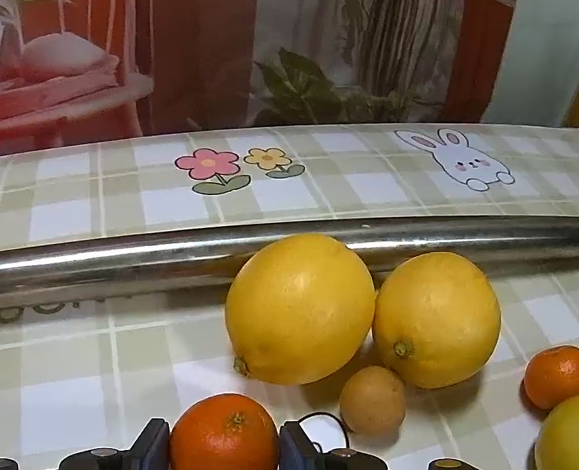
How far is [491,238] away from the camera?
0.833 ft

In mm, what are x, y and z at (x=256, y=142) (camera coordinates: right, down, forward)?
(-23, -66, 341)

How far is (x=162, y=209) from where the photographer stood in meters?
0.268

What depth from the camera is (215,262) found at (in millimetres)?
211

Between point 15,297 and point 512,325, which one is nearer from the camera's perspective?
point 15,297

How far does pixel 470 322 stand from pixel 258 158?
0.626 ft

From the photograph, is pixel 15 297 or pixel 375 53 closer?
pixel 15 297

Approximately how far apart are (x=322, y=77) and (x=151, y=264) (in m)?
0.432

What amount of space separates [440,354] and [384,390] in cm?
2.6

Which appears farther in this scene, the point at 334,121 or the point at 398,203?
the point at 334,121

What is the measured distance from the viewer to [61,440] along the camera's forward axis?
0.514 ft

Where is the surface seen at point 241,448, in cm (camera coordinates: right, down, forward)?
(-1.4, 6.5, 13.7)

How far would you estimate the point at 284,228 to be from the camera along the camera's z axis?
226mm

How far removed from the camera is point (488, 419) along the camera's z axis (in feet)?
0.639

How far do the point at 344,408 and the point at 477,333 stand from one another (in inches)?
2.39

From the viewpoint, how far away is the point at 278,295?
16.9 cm

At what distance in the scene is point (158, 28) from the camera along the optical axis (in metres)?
0.455

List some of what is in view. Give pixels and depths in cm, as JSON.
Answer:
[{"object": "table", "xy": [38, 397], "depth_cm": 16.8}]
